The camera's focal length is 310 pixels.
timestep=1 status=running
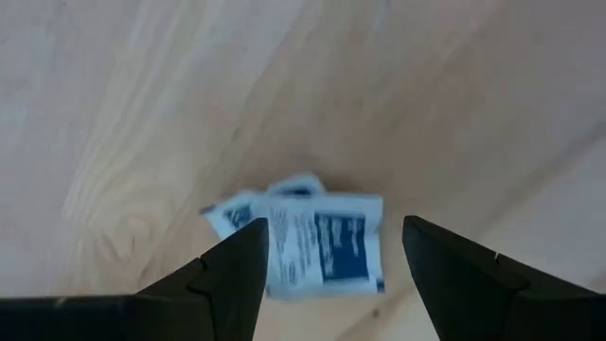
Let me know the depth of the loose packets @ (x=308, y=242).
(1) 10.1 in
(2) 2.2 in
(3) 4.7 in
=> (3) 4.7 in
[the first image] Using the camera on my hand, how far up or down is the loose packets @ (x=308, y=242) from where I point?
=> 0.4 in down
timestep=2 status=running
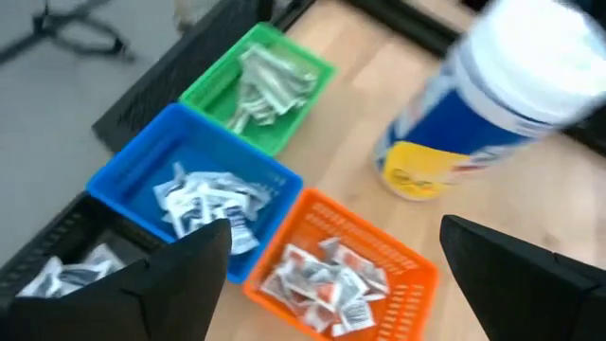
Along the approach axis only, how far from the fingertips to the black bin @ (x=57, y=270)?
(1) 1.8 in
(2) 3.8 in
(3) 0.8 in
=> (2) 3.8 in
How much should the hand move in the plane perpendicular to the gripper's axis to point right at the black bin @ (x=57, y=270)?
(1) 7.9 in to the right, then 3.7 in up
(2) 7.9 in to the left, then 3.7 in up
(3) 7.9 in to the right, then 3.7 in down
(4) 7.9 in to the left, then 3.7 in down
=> (4) 7.9 in to the left, then 3.7 in down
